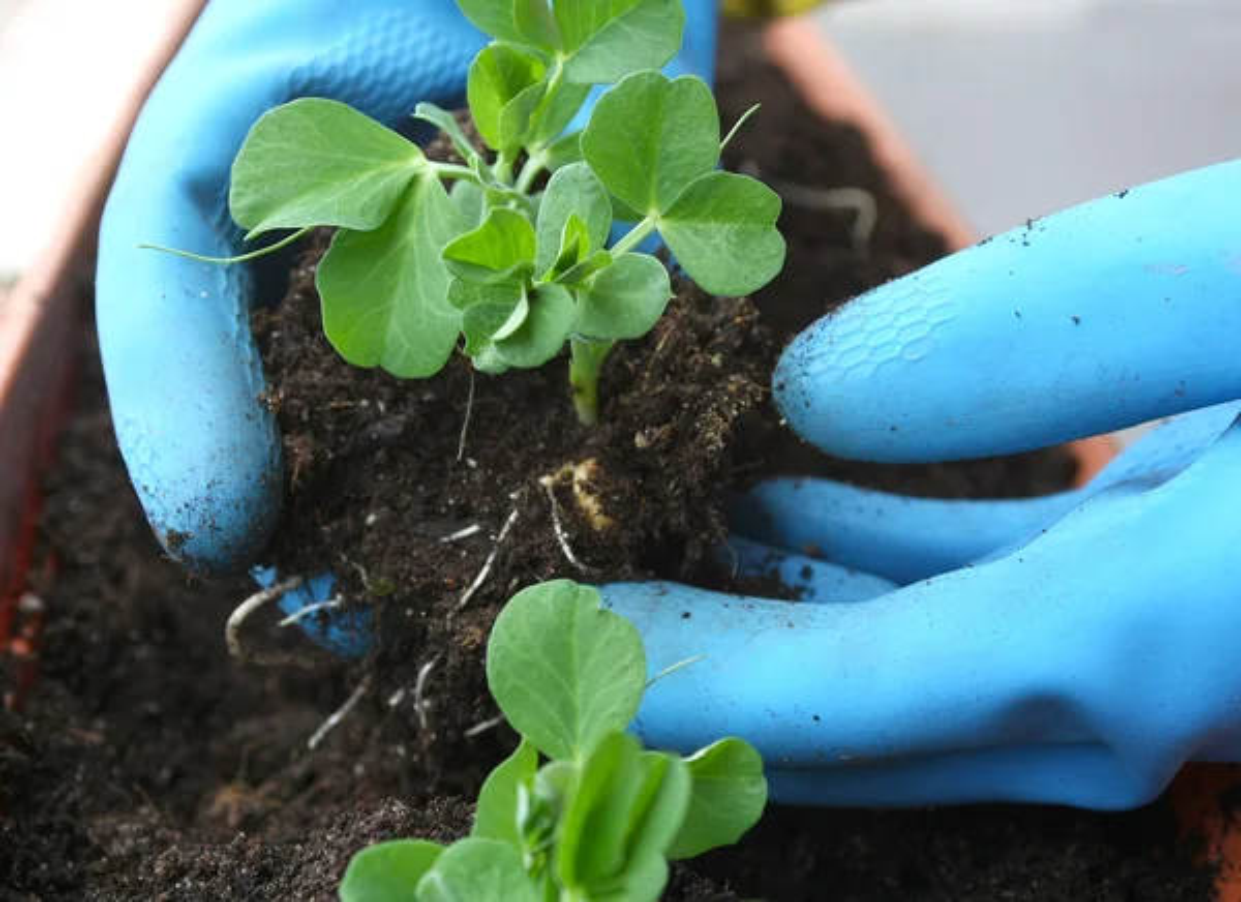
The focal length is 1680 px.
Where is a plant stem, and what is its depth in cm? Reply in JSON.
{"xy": [586, 377], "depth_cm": 23.0}
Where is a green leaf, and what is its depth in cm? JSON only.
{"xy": [394, 286], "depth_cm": 22.0}
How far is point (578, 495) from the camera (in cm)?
23.2
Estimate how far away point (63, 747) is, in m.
0.26
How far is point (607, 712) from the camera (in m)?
0.19
